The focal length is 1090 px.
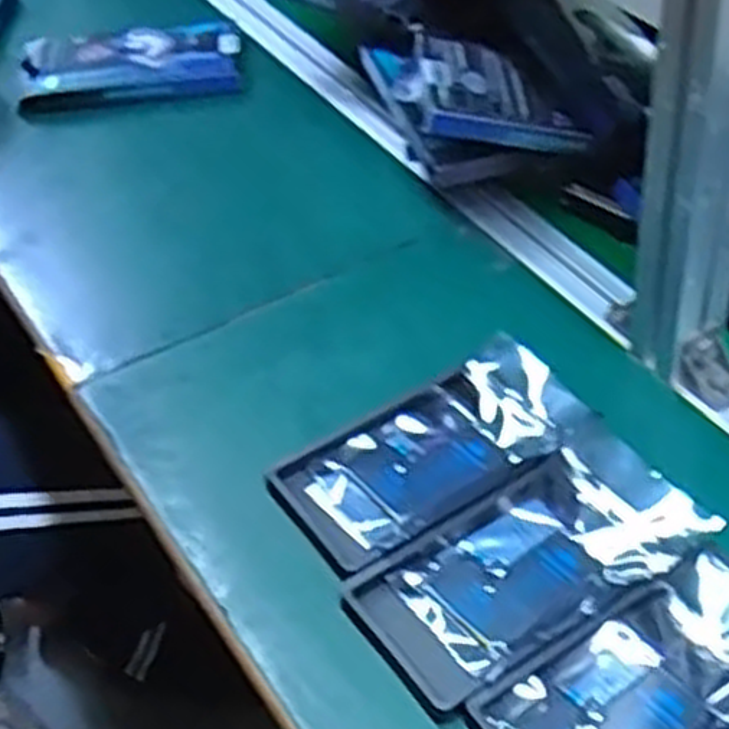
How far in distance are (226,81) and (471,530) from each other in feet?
1.762

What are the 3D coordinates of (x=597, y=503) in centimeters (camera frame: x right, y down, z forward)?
(12.3, 7.3, 56.3)

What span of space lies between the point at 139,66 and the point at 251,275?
30.2cm

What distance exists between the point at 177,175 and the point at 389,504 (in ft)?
1.318

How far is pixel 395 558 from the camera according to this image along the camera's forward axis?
564 mm

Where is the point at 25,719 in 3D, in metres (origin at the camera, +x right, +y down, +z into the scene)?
(-0.394, 0.414, 1.267)

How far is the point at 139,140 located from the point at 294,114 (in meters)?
0.128

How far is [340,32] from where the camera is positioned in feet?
2.921

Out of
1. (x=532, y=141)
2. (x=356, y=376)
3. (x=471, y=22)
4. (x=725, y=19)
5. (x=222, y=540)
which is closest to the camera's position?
(x=725, y=19)

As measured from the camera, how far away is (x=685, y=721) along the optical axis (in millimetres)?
477

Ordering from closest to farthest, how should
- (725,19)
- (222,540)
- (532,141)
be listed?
(725,19), (222,540), (532,141)

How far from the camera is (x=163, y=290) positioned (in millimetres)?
759

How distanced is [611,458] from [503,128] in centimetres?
28.2

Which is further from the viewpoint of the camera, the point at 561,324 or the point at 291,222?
the point at 291,222

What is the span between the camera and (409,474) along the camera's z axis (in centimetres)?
61.0

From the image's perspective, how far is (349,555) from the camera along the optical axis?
56.6 centimetres

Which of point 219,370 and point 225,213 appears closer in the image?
point 219,370

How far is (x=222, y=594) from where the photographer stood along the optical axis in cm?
57.0

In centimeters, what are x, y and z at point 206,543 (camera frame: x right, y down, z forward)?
(-8.6, 9.8, 59.7)

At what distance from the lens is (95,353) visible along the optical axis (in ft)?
2.364

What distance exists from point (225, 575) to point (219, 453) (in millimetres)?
90

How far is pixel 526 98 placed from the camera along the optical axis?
0.771m

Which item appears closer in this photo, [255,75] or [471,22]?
[471,22]
